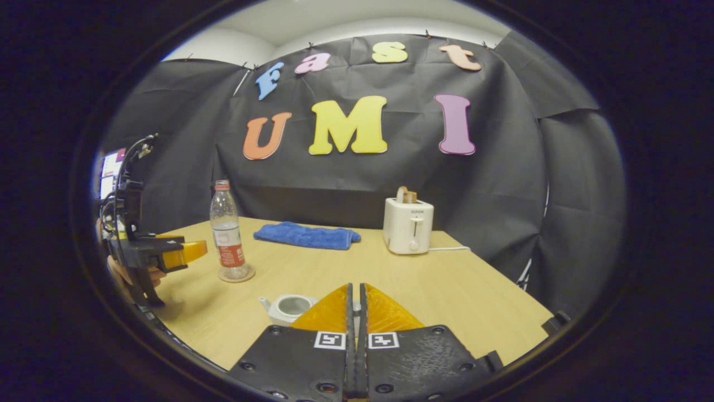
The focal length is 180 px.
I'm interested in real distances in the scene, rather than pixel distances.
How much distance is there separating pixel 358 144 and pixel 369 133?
0.069 m

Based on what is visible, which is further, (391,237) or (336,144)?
(336,144)

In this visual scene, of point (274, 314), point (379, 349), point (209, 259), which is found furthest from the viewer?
point (209, 259)

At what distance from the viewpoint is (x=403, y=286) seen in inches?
13.41

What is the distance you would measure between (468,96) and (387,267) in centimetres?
79.0

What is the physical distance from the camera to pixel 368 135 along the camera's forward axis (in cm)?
66.4

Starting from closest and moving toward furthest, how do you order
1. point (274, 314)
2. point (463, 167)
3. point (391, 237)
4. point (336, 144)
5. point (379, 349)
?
1. point (379, 349)
2. point (274, 314)
3. point (391, 237)
4. point (463, 167)
5. point (336, 144)

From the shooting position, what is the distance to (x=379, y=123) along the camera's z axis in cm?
64.1

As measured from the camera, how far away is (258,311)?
8.90 inches

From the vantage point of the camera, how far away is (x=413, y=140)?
61.9cm

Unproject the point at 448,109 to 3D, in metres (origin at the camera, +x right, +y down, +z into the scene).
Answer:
(0.372, -0.475, 0.527)

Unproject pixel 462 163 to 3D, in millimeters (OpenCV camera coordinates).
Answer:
(424, -236, 593)

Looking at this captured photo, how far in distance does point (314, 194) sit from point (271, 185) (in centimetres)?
22.3

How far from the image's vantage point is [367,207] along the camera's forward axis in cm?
74.1

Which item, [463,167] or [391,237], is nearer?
[391,237]

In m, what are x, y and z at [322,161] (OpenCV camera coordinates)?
(-0.128, -0.271, 0.736)

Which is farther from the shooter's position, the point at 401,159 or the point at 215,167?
the point at 215,167

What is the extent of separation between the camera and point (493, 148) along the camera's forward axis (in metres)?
0.515

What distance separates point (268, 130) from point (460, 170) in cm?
91.1

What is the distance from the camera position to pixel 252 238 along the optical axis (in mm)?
581

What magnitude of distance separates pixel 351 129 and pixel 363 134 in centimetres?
5.8

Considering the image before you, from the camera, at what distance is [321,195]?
0.764m

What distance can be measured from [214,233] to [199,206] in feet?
2.564
